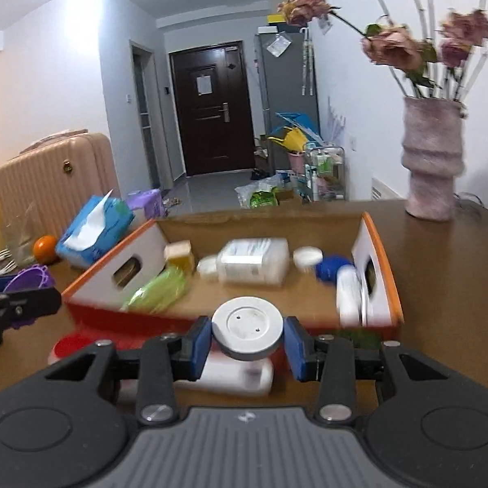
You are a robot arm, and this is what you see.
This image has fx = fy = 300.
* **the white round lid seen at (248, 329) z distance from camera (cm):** 14
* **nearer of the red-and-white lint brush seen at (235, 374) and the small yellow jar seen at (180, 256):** red-and-white lint brush
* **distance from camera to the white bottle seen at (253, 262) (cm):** 37
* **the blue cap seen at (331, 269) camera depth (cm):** 38
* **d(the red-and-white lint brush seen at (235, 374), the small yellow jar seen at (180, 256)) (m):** 0.23
